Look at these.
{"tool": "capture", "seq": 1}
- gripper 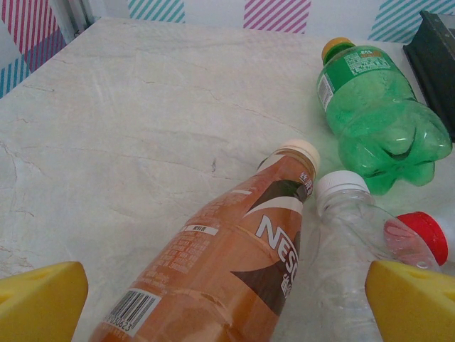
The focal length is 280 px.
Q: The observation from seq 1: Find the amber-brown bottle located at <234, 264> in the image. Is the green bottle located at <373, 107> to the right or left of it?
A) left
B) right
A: B
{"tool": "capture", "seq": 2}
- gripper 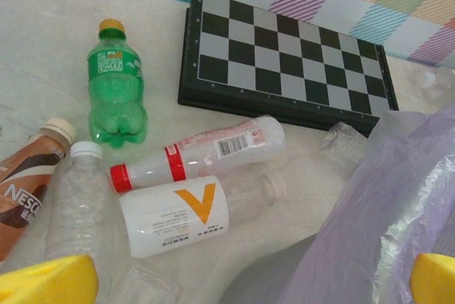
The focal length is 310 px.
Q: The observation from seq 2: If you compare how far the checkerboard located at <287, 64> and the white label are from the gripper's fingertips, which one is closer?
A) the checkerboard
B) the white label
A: B
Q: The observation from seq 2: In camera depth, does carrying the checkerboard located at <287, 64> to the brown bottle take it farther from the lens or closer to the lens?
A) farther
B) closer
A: B
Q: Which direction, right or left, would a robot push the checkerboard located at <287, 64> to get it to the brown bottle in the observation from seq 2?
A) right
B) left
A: B
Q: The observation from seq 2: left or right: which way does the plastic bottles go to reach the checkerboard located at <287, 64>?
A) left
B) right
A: B
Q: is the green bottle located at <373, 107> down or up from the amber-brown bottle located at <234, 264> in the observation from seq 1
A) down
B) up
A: B
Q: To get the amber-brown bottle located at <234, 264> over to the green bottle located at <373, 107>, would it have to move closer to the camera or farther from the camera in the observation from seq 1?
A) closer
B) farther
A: B
